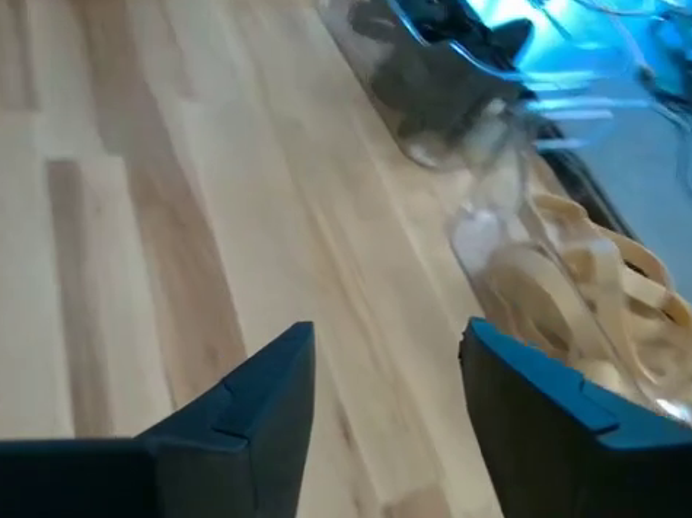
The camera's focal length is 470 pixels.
Operator: How far from the camera would you say the point at (475,26) is?
(1) 38.3 inches
(2) 17.5 inches
Robot: (2)
Operator: please estimate depth for the point at (449,162)
(1) 7.4 inches
(2) 3.5 inches
(3) 33.6 inches
(4) 15.8 inches
Robot: (4)
Operator: the depth at the point at (45,162)?
(1) 11.3 inches
(2) 22.1 inches
Robot: (1)
Operator: camera to the point at (171,128) distance pls
(1) 7.6 inches
(2) 12.9 inches
(3) 4.5 inches
Robot: (2)
